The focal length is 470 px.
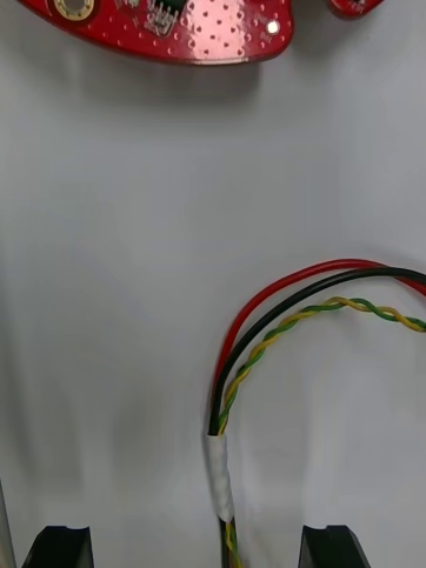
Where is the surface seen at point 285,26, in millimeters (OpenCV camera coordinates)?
(12, -41, 77)

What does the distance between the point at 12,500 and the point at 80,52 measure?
10.3cm

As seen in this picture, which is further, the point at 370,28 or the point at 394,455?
the point at 394,455

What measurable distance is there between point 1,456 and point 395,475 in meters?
0.098

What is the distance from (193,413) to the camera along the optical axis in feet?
0.353

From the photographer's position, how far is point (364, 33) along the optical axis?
90 mm

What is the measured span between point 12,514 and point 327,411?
0.273 ft

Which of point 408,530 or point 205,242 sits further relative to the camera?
point 408,530

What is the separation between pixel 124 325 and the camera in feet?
0.332

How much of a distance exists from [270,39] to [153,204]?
0.036m

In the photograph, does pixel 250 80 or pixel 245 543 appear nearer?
pixel 250 80

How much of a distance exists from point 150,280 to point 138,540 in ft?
0.229

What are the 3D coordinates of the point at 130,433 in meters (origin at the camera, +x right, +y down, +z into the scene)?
(-0.020, 0.036, 0.108)

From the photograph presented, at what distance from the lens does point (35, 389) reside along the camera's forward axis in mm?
104

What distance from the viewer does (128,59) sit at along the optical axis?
0.292 feet

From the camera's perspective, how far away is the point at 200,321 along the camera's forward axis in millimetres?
102

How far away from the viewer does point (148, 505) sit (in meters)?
0.113

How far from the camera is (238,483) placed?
113mm

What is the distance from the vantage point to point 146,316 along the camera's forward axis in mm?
101

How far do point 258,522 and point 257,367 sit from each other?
44 mm

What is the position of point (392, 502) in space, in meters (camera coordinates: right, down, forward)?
(0.046, 0.057, 0.117)
